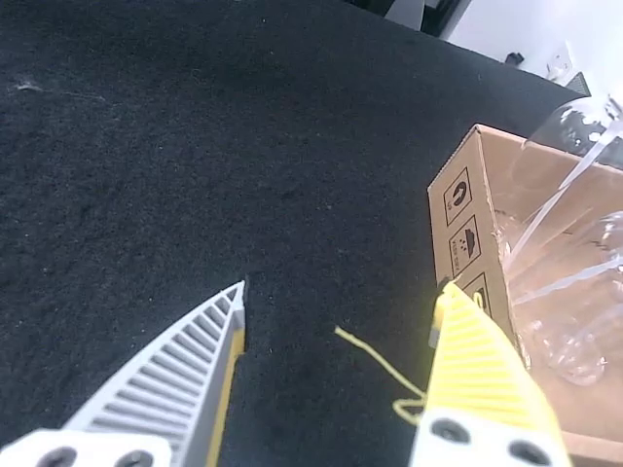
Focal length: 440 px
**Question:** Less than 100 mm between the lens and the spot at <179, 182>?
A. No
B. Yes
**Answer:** A

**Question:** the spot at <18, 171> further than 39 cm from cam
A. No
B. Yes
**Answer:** A

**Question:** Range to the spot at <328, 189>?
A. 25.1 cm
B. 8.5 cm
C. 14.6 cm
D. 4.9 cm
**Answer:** A

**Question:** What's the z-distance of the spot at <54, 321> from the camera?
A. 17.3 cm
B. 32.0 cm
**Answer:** A

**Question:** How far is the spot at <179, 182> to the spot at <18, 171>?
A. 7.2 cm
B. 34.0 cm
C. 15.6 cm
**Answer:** A

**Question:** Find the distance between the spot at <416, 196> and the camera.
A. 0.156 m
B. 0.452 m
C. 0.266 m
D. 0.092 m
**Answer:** C

